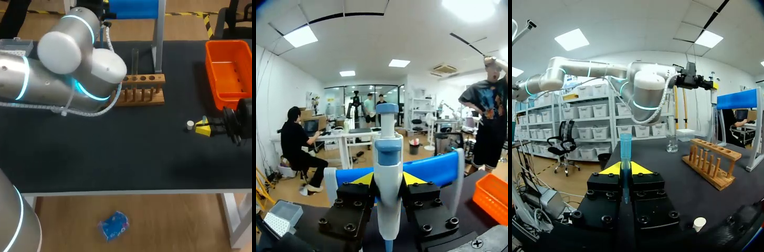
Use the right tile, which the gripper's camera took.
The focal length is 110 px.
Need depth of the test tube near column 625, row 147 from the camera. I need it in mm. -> 106
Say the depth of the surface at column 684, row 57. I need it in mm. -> 2438
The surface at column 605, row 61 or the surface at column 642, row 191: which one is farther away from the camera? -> surface at column 605, row 61
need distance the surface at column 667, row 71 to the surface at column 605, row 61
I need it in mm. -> 2631
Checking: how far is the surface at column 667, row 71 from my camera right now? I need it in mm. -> 365
